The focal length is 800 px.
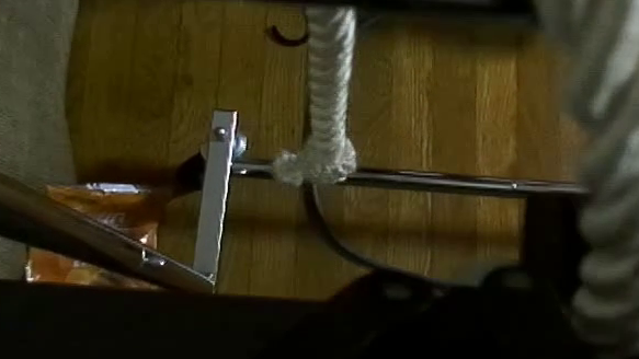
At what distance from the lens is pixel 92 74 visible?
39.13 inches

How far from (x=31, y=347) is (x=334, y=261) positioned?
0.488 meters

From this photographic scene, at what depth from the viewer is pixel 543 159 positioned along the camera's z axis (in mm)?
945

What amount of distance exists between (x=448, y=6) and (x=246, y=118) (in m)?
0.893

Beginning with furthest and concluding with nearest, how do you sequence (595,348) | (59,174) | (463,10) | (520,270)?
(59,174) → (520,270) → (595,348) → (463,10)

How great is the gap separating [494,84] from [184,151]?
1.252ft

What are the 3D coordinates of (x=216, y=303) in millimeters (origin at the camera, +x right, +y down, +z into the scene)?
(-59, 73, 483)

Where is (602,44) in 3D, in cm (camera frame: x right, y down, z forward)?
(2.9, -1.4, 7.9)

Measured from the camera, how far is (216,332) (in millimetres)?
479

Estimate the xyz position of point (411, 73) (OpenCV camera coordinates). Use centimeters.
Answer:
(11.4, -13.0, 97.9)

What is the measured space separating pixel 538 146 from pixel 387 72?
0.205 meters

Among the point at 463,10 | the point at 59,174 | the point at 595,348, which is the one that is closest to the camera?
the point at 463,10

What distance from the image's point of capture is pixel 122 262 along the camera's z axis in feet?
1.674

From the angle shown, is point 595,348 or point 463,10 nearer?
point 463,10

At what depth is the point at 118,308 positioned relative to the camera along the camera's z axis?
48.3 cm

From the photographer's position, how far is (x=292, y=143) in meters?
0.964

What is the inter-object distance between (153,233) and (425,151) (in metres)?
0.327

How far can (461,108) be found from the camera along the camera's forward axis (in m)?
0.965

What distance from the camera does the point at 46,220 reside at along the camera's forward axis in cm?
39.3

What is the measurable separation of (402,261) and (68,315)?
1.664 feet

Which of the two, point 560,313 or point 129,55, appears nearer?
point 560,313

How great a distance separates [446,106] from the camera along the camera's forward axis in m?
0.967
